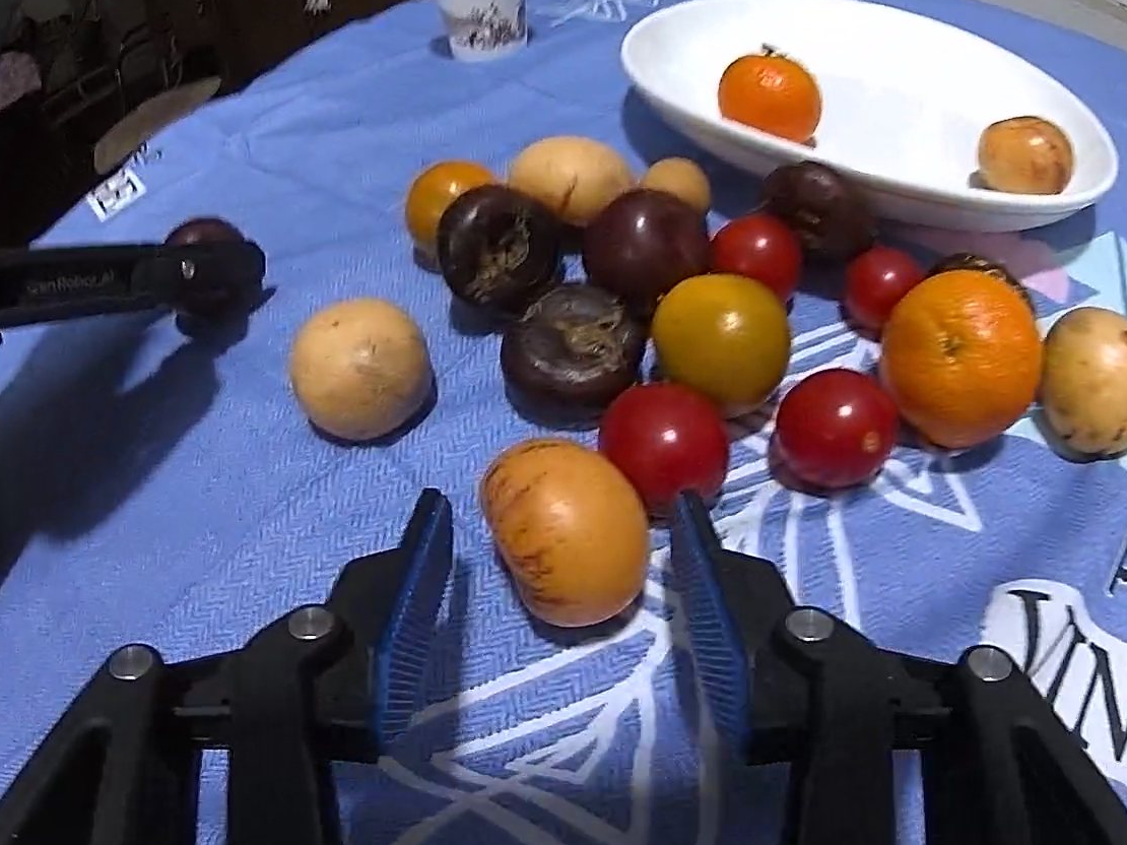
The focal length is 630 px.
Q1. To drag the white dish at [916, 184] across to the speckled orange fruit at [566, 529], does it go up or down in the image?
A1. Down

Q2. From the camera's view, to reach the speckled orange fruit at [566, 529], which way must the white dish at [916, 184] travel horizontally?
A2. Left

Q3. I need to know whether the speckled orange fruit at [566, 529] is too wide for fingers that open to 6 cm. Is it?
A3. No

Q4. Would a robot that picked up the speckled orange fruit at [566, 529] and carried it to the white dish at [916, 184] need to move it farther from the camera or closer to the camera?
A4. Farther

